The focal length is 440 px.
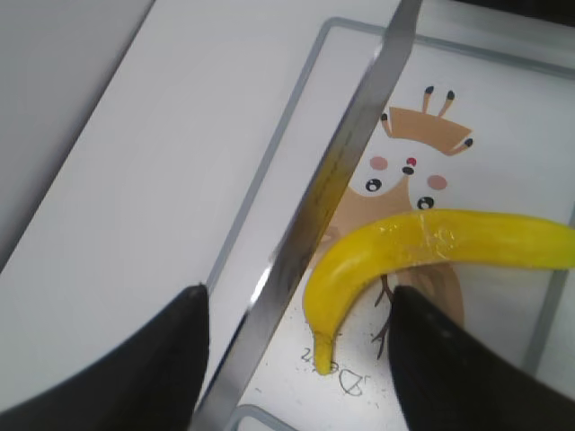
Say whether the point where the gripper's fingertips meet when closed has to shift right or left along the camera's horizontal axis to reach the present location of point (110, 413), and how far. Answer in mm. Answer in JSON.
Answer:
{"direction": "left", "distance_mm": 34}

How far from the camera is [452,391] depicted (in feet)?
0.32

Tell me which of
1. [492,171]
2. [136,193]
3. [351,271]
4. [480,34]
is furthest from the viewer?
[136,193]

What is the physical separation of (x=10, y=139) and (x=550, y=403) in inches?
16.14

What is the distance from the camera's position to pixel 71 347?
1.164ft

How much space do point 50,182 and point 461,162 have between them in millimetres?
354

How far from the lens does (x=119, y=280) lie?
359 millimetres

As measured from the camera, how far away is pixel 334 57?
0.36 m

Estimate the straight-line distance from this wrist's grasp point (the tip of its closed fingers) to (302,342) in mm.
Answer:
197

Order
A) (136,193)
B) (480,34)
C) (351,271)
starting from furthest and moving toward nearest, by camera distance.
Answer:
(136,193), (480,34), (351,271)

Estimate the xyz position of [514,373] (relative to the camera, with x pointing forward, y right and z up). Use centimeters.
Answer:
(8.0, 4.0, -3.1)

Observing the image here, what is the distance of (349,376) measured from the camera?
11.54 inches

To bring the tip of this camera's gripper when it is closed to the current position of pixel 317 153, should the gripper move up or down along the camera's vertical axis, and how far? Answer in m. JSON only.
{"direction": "up", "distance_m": 0.070}

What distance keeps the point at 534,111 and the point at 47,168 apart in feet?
1.33

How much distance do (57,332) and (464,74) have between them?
377 mm

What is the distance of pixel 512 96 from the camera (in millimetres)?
317

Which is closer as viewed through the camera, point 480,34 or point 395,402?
point 395,402

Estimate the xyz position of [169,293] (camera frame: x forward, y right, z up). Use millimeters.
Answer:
(109, -30, -22)

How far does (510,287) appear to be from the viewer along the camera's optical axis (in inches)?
11.21

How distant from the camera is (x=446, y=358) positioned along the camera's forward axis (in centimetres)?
10.0

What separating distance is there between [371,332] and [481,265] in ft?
0.28

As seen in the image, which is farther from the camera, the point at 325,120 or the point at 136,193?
the point at 136,193

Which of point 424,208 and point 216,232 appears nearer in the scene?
point 424,208

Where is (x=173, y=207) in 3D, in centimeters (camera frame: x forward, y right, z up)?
(36.4, -9.6, -0.4)

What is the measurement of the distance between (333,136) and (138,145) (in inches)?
6.80

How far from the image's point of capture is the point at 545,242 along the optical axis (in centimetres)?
26.0

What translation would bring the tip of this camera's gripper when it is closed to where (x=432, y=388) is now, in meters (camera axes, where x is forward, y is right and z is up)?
(-0.012, 0.033, -0.013)
